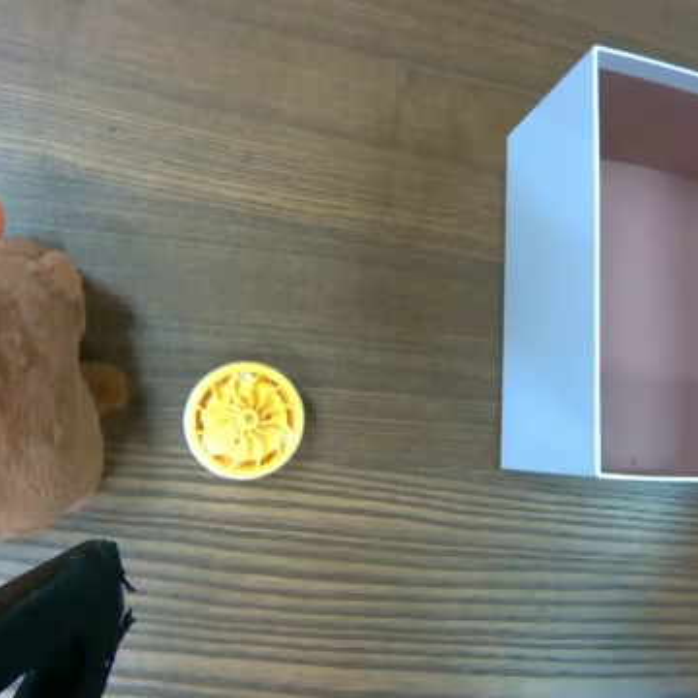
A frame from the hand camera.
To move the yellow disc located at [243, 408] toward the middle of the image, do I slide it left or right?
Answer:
right
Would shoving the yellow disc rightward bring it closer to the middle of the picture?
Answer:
yes
